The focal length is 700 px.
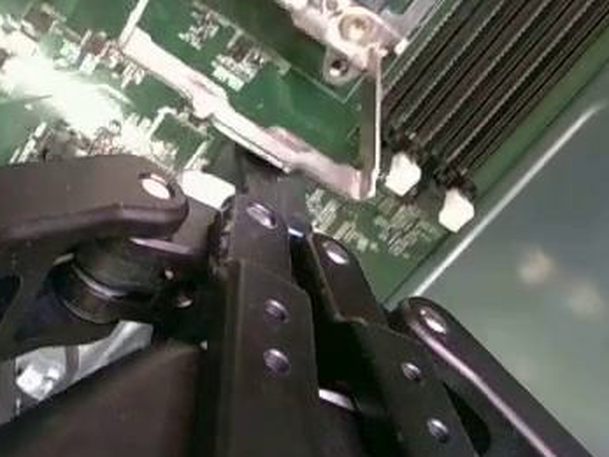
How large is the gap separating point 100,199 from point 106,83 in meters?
0.100

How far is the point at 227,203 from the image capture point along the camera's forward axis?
0.140m

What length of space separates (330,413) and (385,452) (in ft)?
0.034

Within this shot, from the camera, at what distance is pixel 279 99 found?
203mm

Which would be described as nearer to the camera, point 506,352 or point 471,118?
point 506,352

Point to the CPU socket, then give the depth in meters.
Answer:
[322, 2], 0.187 meters

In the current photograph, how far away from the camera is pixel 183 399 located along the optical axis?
0.269 ft

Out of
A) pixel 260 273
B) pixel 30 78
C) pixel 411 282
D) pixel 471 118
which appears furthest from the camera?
pixel 411 282

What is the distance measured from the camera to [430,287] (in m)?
0.230

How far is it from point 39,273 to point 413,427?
0.194 ft

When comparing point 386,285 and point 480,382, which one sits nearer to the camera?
point 480,382

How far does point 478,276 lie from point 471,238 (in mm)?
16

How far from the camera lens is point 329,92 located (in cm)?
20.4

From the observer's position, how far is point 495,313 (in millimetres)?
200

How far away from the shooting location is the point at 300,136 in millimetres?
209

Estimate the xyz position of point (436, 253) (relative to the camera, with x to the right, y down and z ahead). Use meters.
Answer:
(0.042, 0.008, 0.234)

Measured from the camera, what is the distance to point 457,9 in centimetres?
19.7

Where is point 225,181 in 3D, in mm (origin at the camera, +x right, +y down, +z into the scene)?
(-18, -10, 153)
